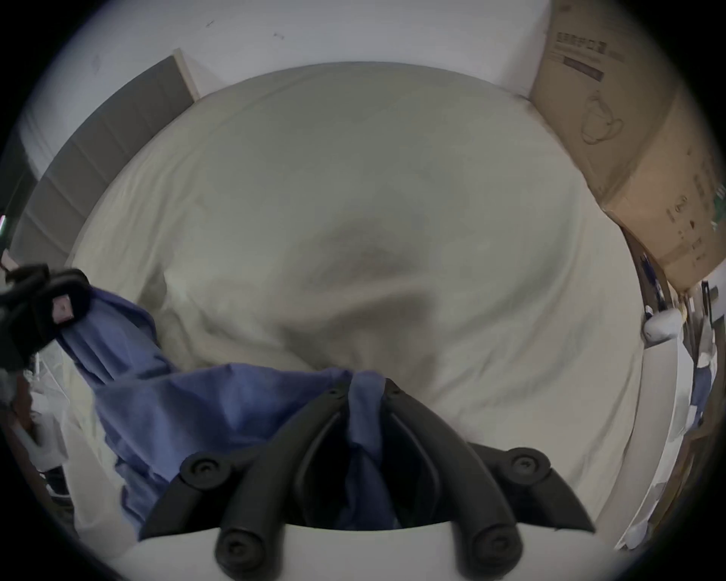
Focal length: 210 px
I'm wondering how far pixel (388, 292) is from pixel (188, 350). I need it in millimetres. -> I get 165 mm.
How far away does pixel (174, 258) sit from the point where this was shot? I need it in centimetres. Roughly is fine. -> About 17 cm.
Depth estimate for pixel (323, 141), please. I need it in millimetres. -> Maybe 221 mm.
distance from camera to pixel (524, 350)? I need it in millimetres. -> 118 mm.
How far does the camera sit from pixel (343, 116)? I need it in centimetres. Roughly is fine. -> Somewhere near 25 cm.
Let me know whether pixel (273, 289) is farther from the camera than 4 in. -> Yes
